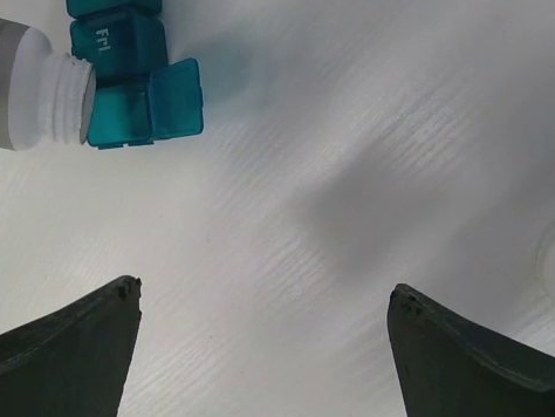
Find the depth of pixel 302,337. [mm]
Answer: ~211 millimeters
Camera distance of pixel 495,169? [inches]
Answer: ~6.7 inches
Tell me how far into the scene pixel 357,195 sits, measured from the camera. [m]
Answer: ~0.192 meters
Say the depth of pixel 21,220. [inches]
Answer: ~11.0 inches
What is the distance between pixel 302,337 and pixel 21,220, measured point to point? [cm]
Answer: ~19.0 centimeters
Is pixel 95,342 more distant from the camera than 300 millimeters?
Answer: no
